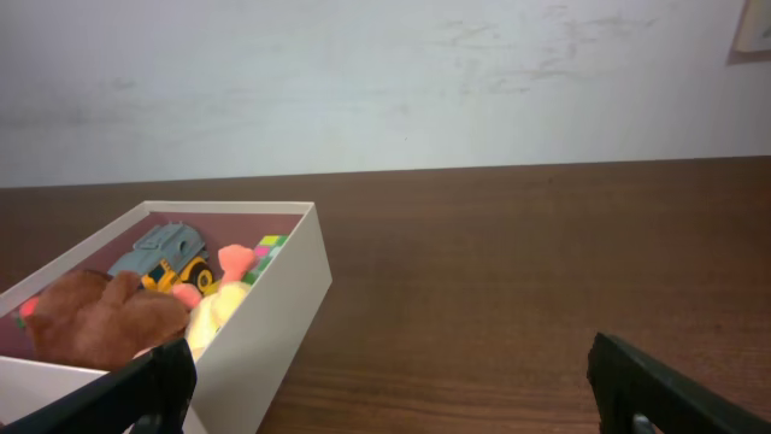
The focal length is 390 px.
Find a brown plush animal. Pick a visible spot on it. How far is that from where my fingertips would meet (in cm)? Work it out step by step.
Where the fingertips would meet: pixel (381, 359), depth ≈ 9.5 cm
Brown plush animal: pixel (98, 320), depth ≈ 27.2 cm
Ahead = object depth - fingertip depth = 27.2 - 9.5 = 17.7 cm
Right of the fingertips ≈ -19.9 cm
Down from the fingertips ≈ 3.9 cm
Straight-line distance = √(ahead² + right² + down²) = √(17.7² + (-19.9)² + 3.9²) = 26.9 cm
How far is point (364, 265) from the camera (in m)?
0.419
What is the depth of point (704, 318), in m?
0.306
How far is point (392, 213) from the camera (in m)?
0.512
